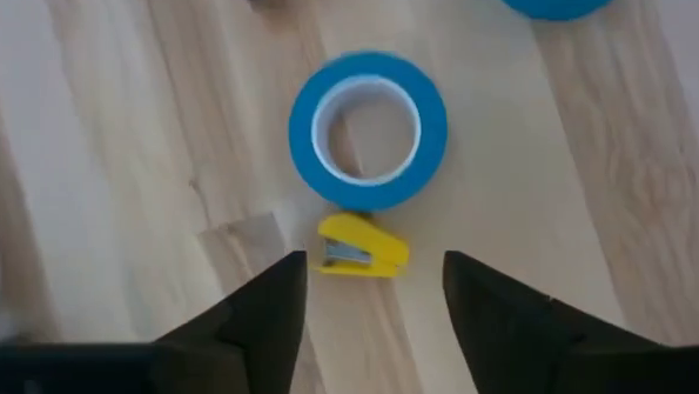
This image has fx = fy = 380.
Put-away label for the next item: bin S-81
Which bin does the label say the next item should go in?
Bin S-81

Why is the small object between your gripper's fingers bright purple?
It isn't purple; the small object there is yellow.

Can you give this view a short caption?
A gripper reaches toward a small yellow stapler beside a roll of blue tape on a wooden surface.

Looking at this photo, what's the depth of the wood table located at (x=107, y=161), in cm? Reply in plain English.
It's 18.8 centimeters away.

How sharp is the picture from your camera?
The picture is somewhat soft and blurry, with fine details hard to make out.

